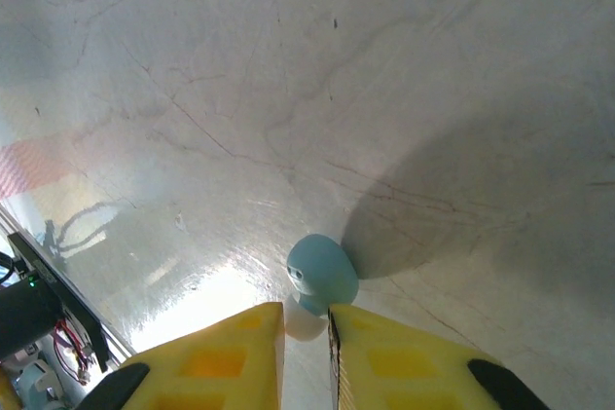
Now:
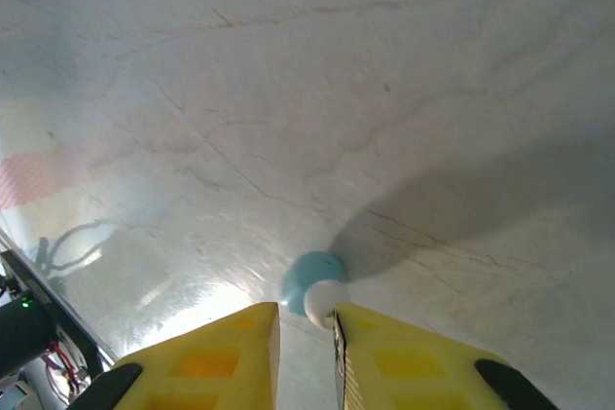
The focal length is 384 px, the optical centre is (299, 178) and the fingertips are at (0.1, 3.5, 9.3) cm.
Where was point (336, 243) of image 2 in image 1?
[300, 200]
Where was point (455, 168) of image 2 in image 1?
[408, 107]
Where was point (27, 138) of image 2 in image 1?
[19, 119]
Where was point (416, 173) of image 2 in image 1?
[370, 117]
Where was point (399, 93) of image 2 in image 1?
[348, 28]
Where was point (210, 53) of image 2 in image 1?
[168, 5]
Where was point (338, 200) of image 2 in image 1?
[297, 153]
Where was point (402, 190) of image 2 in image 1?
[357, 136]
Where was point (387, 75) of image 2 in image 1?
[335, 9]
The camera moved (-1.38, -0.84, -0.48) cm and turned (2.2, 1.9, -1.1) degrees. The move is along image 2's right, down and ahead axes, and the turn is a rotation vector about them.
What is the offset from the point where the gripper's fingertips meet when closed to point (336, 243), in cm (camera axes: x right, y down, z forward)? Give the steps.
Match in image 1: (300, 200)
Lens distortion: small
Without the rotation = (300, 200) rotated by (-2.2, -1.9, 1.1) degrees = (287, 215)
Parallax in x = 287 - 336 = -49 px
Pixels from centre = 287 - 299 = -12 px
Depth = (focal length * move right - pixels from centre * move ahead) / parallax = (384 * (-1.38) - (-12) * (-0.48)) / (-49) = (-529.92 - 5.76) / (-49) = -535.68 / (-49) = 10.9 cm
Right of the camera = (x - centre x) * depth / focal length = (336 - 299) * 10.9 / 384 = 1.1 cm
Down from the camera = (y - centre y) * depth / focal length = (243 - 178) * 10.9 / 384 = 1.8 cm
Offset = (right, down, depth) - fingertips = (1.1, 1.8, 10.9) - (0.1, 3.5, 9.3) = (1.0, -1.7, 1.6) cm
Would closing now pinch that exact spot? no
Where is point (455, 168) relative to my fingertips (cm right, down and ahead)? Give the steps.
Match in image 1: (408, 107)
Lens distortion: small
Without the rotation = (408, 107) rotated by (-2.2, -1.9, 1.1) degrees = (395, 125)
Parallax in x = 395 - 455 = -60 px
Pixels from centre = 395 - 299 = 96 px
Depth = (focal length * move right - pixels from centre * move ahead) / parallax = (384 * (-1.38) - 96 * (-0.48)) / (-60) = (-529.92 - (-46.08)) / (-60) = -483.84 / (-60) = 8.1 cm
Right of the camera = (x - centre x) * depth / focal length = (455 - 299) * 8.1 / 384 = 3.3 cm
Down from the camera = (y - centre y) * depth / focal length = (168 - 178) * 8.1 / 384 = -0.2 cm
Offset = (right, down, depth) - fingertips = (3.3, -0.2, 8.1) - (0.1, 3.5, 9.3) = (3.2, -3.7, -1.2) cm
Would closing now pinch that exact spot? no
